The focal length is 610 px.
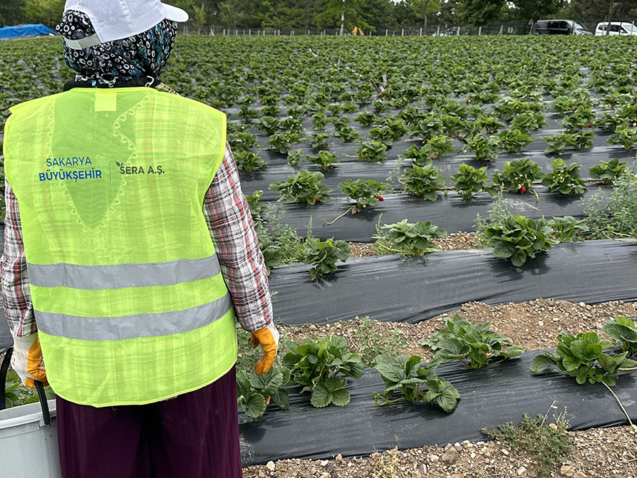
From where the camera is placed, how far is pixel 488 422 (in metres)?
3.06

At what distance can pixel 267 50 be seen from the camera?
85.3 ft

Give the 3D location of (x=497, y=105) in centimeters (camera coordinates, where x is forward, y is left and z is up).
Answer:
(1061, -320, 238)

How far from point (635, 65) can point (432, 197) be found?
1316 centimetres

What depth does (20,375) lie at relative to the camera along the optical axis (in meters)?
1.94

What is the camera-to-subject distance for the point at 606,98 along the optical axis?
10.4 meters

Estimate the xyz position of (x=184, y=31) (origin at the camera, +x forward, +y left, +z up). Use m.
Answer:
(58.61, 12.94, 20.19)

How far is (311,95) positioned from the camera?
526 inches

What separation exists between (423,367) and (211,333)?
164 centimetres

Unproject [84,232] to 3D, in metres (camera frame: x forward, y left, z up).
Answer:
(1.58, 0.59, 0.02)

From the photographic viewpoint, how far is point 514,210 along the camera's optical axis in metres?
5.71

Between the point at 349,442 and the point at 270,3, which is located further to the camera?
the point at 270,3

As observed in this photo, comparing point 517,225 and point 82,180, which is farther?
point 517,225

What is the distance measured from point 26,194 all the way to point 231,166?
518mm

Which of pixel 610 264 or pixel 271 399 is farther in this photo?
pixel 610 264

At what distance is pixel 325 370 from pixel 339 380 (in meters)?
0.09

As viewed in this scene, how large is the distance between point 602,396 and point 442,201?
10.3 ft

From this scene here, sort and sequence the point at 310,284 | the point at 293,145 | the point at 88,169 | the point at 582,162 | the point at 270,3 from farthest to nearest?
1. the point at 270,3
2. the point at 293,145
3. the point at 582,162
4. the point at 310,284
5. the point at 88,169

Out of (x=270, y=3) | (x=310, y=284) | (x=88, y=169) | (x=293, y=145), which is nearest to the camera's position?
(x=88, y=169)

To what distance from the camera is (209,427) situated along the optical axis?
74.9 inches

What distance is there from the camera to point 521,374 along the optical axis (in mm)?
3246

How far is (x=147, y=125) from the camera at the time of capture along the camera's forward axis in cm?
150

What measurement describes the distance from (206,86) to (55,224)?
13.3 m
